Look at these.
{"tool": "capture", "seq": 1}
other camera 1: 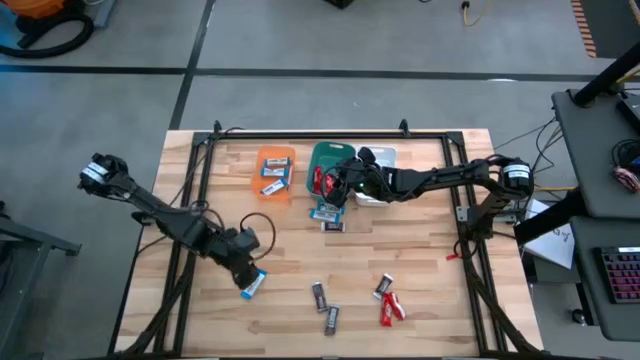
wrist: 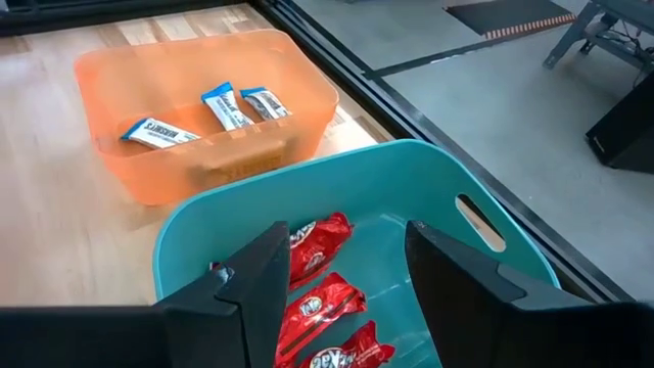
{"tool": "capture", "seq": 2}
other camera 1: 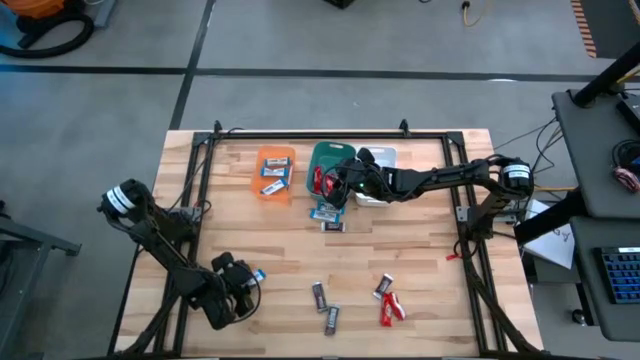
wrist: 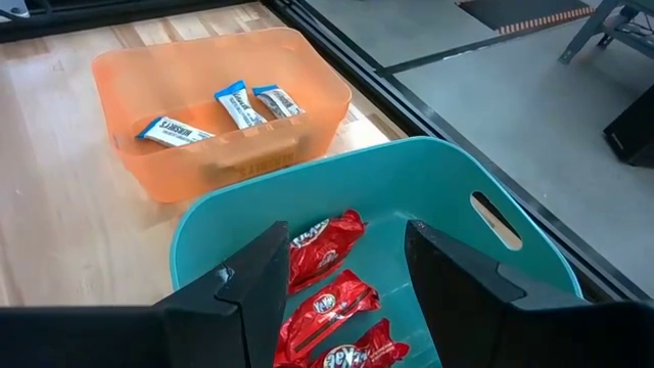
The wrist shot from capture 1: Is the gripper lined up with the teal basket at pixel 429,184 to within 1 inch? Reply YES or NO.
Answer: NO
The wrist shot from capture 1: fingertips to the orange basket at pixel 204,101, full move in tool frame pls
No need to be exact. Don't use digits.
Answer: five inches to the left; one inch up; nine inches forward
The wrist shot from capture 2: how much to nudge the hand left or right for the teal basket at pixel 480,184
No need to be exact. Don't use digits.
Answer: four inches to the right
